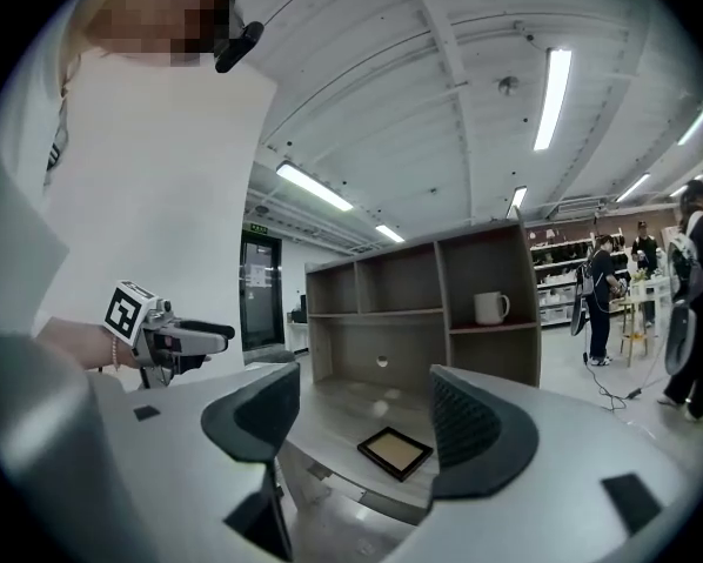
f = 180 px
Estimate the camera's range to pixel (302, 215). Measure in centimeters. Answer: 314.8
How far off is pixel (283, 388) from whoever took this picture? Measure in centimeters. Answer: 7.5
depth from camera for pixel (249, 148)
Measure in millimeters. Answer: 810
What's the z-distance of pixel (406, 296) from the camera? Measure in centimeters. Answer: 68.5
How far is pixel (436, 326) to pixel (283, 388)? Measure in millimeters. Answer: 645
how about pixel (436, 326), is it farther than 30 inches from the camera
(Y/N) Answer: N
